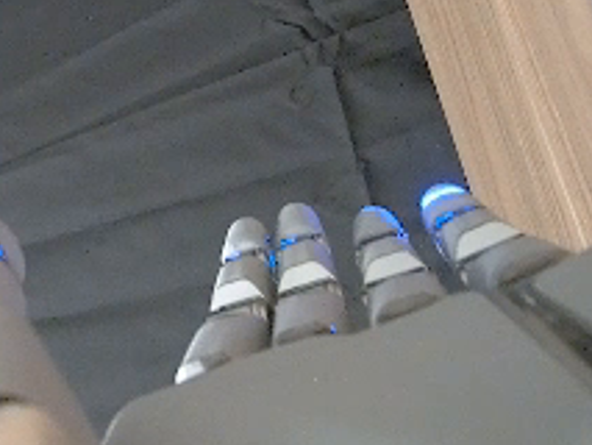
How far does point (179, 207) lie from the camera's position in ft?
2.177

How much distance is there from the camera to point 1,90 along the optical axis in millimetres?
690

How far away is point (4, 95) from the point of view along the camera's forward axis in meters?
0.689

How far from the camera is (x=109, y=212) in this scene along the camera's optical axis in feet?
2.215

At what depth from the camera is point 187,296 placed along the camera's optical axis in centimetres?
66.7

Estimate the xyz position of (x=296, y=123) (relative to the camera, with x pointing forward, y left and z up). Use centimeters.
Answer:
(63.7, 0.6, 9.2)

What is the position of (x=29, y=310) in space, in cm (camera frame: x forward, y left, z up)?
(68.4, 31.6, -9.7)

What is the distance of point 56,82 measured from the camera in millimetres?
680

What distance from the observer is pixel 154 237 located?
67.0cm

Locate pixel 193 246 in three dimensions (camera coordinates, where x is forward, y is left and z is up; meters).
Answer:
(0.664, 0.115, -0.023)

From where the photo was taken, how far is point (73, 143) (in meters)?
0.677

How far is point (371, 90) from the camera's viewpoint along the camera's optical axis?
62.3 cm
